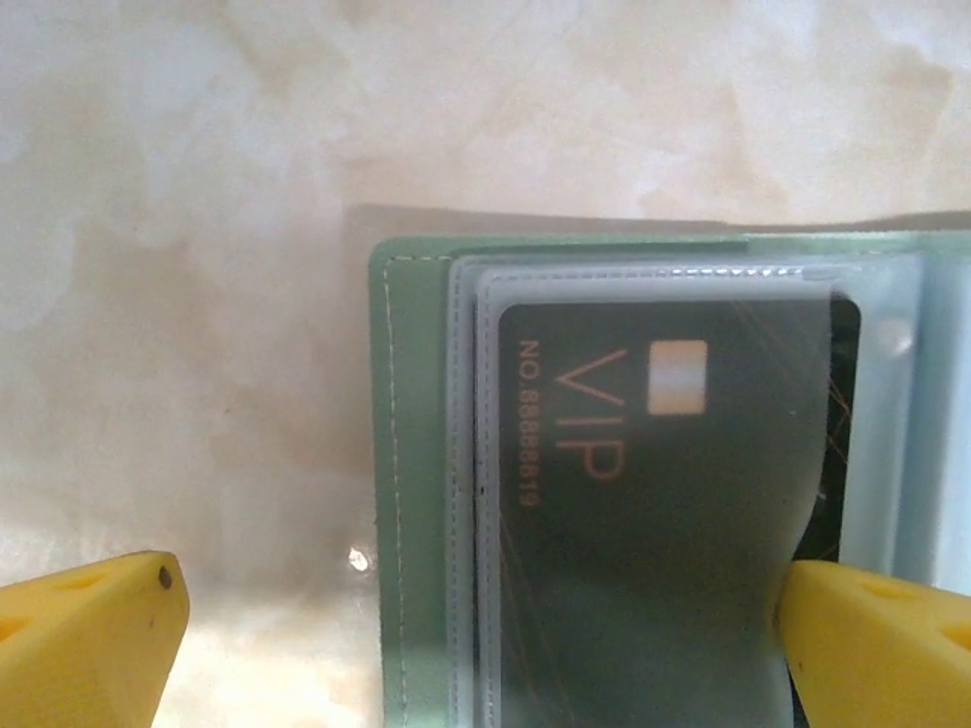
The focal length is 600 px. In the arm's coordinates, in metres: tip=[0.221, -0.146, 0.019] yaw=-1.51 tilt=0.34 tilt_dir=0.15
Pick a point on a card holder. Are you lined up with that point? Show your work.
Card holder: pixel (413, 455)
Spot straight below the gripper: (480, 586)
Error right in the image ≈ -0.011 m
Error up in the image ≈ 0.021 m
Image right, in the arm's axes = (cos(yaw), sin(yaw)) = (cos(-1.51), sin(-1.51)) = (0.061, -0.998)
Image up, in the arm's axes = (-sin(yaw), cos(yaw)) = (0.998, 0.061)
Move = error right · image right + error up · image up = -0.011 · (0.061, -0.998) + 0.021 · (0.998, 0.061) = (0.020, 0.012) m
Target = tip + move = (0.221, -0.146) + (0.020, 0.012) = (0.241, -0.134) m
Length of the move = √(0.020² + 0.012²) = 0.023 m
Lined up (within 0.02 m)? 0.023 ≥ 0.02, so no
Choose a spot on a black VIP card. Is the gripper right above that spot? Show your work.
Black VIP card: pixel (668, 501)
Spot straight below the gripper: (480, 586)
Error right in the image ≈ 0.028 m
Error up in the image ≈ 0.015 m
Image right, in the arm's axes = (cos(yaw), sin(yaw)) = (cos(-1.51), sin(-1.51)) = (0.061, -0.998)
Image up, in the arm's axes = (-sin(yaw), cos(yaw)) = (0.998, 0.061)
Move = error right · image right + error up · image up = 0.028 · (0.061, -0.998) + 0.015 · (0.998, 0.061) = (0.017, -0.027) m
Target = tip + move = (0.221, -0.146) + (0.017, -0.027) = (0.238, -0.173) m
Length of the move = √(0.017² + (-0.027)²) = 0.032 m
Lined up (within 0.02 m)? 0.032 ≥ 0.02, so no
